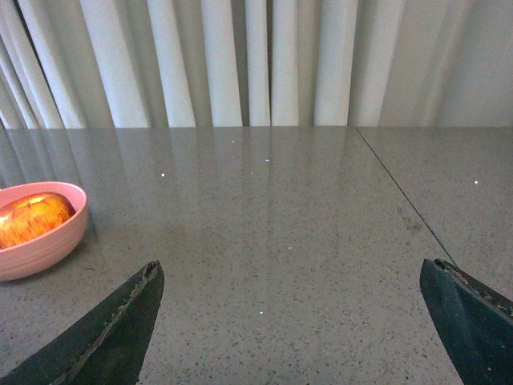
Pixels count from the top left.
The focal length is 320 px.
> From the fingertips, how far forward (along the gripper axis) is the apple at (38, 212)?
About 18.8 cm along the axis.
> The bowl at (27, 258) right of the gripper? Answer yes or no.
No.
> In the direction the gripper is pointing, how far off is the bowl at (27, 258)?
Close to 14.2 cm.
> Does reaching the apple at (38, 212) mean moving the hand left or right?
Left for the apple at (38, 212).
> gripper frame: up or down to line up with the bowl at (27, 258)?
The gripper should go down.
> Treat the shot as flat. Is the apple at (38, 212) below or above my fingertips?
In the shot, the apple at (38, 212) is above the fingertips.
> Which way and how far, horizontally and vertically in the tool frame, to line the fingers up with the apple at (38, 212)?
Shift 22.7 cm left and 10.2 cm down.
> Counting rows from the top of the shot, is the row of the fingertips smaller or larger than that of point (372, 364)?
The row number is smaller for the fingertips.
